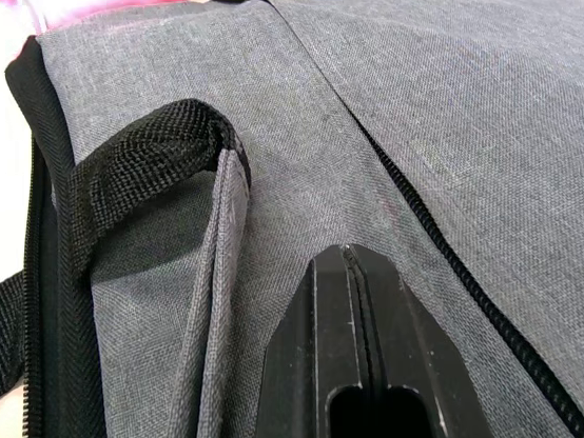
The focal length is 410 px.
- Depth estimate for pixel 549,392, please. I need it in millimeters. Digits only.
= 73
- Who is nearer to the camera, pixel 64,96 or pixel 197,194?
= pixel 197,194
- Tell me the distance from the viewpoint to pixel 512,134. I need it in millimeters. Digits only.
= 112
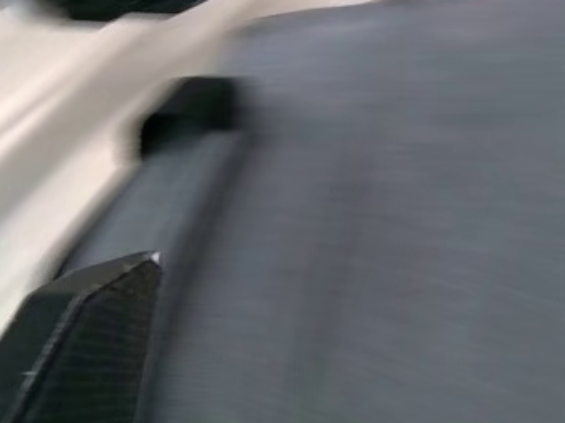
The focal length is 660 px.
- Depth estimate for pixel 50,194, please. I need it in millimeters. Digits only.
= 363
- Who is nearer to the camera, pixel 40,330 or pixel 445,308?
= pixel 40,330
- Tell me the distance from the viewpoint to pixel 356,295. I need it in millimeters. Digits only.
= 189
